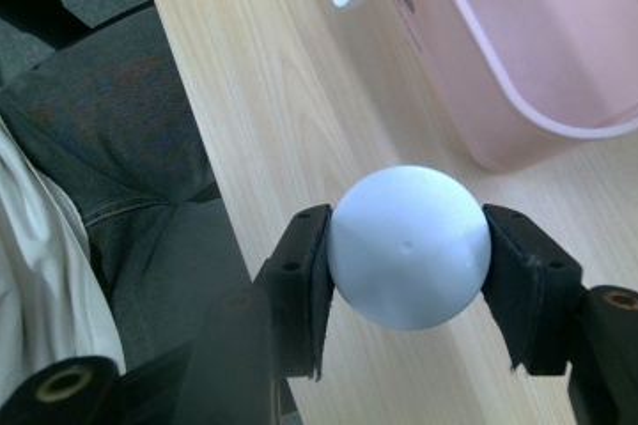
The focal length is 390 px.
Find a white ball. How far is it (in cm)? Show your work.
Position in the image: (408, 248)
Opposite edges: (409, 167), (409, 328)
Apparent span = 328 - 167 = 161 px
Physical span ≈ 3.8 cm
Depth = focal length × physical span / apparent span = 390 × 3.8 / 161 = 9.2 cm
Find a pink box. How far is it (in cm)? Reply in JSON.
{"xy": [555, 73], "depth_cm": 22.3}
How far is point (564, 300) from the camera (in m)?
0.072
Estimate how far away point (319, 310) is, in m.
0.082
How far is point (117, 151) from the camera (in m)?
0.348
